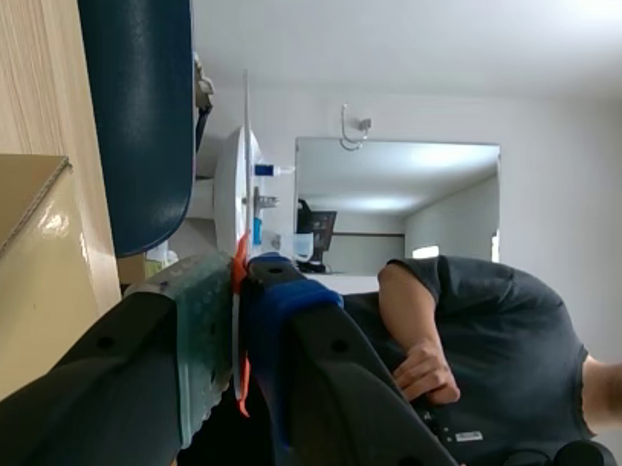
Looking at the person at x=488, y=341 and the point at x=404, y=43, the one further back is the point at x=404, y=43.
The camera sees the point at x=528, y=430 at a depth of 1.07 m.
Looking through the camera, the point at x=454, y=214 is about 3.05 m away.
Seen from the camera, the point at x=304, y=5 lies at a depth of 1.98 m.
